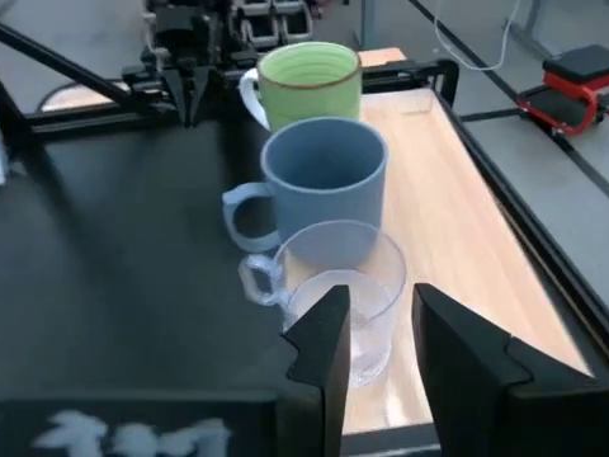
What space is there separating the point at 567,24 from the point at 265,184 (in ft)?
11.902

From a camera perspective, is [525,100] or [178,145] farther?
[525,100]

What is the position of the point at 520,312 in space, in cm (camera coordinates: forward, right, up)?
(28.7, 15.8, -6.2)

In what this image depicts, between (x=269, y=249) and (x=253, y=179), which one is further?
(x=253, y=179)

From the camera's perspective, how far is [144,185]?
2.091ft

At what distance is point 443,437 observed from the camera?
0.080 metres

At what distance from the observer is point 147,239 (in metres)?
0.564

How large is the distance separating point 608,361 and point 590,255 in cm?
135.3

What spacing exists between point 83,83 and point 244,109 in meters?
0.254

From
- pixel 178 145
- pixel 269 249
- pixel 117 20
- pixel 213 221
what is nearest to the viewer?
pixel 269 249

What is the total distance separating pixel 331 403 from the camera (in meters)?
0.069

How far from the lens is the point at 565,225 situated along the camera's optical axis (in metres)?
1.610

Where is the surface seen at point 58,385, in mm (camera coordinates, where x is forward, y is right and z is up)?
(440, -248, -159)

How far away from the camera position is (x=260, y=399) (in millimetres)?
36

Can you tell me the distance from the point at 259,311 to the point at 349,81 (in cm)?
27.4

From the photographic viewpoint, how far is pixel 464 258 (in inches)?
12.86

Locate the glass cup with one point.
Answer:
(372,305)

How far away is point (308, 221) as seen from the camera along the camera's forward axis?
27.6 centimetres
